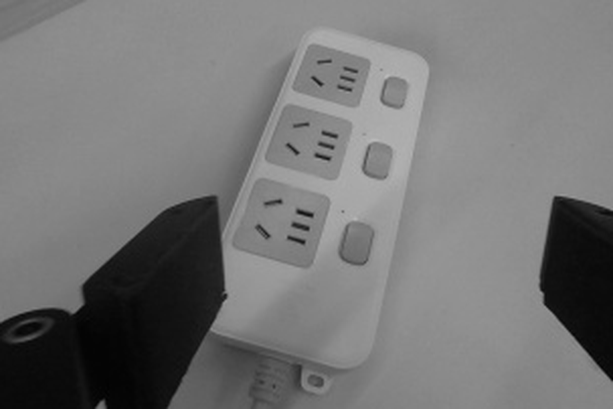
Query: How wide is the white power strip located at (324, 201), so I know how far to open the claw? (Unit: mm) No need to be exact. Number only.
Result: 71
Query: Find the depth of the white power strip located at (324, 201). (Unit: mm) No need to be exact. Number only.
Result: 193
